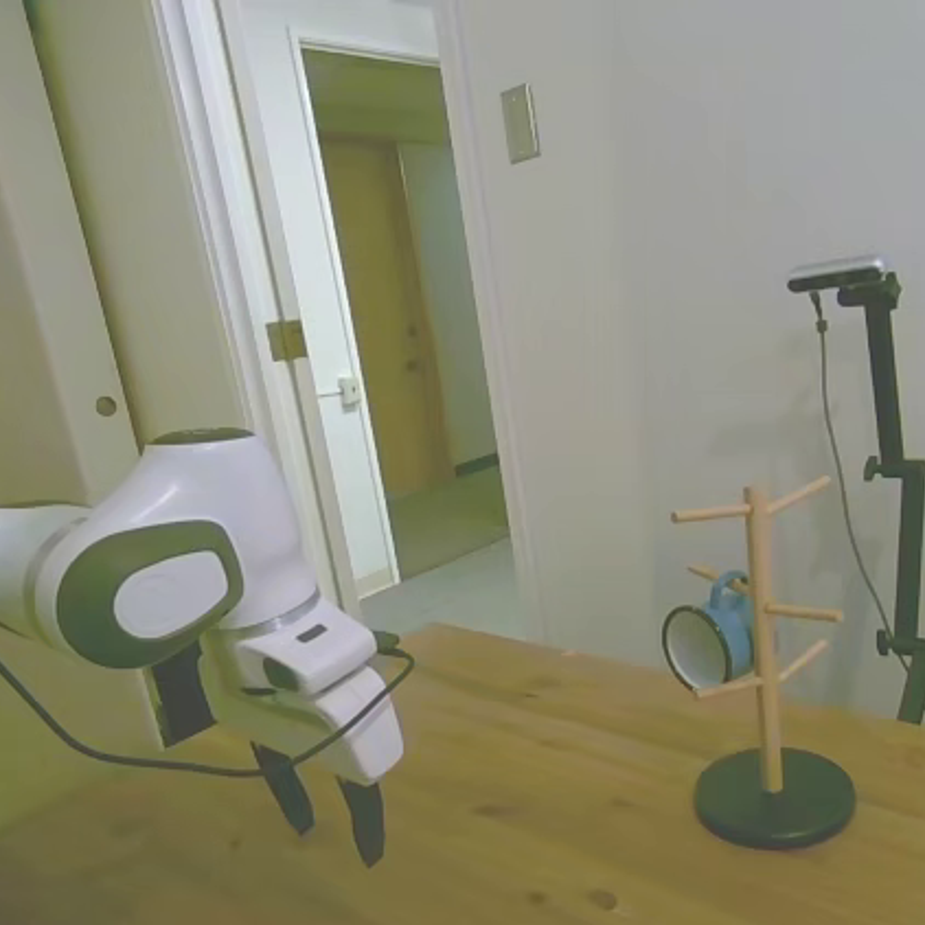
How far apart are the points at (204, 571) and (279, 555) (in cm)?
6.4
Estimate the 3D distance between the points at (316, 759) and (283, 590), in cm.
13.2
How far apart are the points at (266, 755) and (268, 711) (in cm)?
6.8
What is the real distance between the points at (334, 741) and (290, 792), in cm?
14.0
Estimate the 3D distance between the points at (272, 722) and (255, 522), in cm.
17.0
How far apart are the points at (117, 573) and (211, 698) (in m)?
0.233
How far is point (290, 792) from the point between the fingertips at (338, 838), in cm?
5.5
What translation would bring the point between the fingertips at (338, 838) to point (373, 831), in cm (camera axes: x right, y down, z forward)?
3.7, -1.9, -3.8
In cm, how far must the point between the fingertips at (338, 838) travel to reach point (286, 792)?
5.8
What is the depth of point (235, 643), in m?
0.598
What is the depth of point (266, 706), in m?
0.658
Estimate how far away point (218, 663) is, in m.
0.615
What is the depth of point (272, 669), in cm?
59.1
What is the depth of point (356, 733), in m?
0.590
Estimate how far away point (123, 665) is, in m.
0.523
